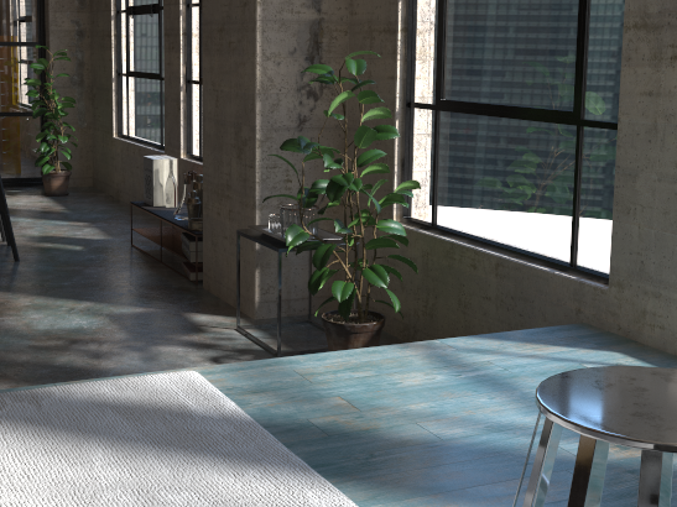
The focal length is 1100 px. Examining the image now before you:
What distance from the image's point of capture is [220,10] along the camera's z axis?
6.52 m

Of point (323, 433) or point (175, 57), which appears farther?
point (175, 57)

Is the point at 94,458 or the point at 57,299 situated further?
the point at 57,299

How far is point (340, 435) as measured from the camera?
10.4 ft

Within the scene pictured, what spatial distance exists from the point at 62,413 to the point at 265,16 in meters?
3.32

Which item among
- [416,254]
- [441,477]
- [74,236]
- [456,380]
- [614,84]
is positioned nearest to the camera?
[441,477]

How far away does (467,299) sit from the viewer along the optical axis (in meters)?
5.33

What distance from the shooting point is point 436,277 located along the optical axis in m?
5.59

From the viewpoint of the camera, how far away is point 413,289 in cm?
580

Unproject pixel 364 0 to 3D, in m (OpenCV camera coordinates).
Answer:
(0.14, -1.41, 6.09)

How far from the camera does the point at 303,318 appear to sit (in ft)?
21.0

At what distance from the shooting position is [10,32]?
38.5 feet

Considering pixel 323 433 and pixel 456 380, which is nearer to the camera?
pixel 323 433

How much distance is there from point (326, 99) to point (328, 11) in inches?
19.6

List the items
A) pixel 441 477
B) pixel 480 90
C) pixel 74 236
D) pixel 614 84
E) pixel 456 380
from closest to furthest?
pixel 441 477 → pixel 456 380 → pixel 614 84 → pixel 480 90 → pixel 74 236

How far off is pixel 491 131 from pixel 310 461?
261 cm

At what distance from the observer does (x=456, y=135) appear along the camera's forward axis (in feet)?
17.9

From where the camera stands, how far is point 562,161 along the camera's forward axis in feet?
15.4

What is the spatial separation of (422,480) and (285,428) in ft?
1.73

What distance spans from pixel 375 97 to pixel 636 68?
4.29ft

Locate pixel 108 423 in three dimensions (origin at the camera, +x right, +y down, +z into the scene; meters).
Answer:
(-0.67, 0.50, 3.21)

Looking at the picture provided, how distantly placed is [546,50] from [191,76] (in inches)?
192

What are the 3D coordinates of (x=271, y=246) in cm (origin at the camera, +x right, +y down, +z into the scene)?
(-34, -4, 557)
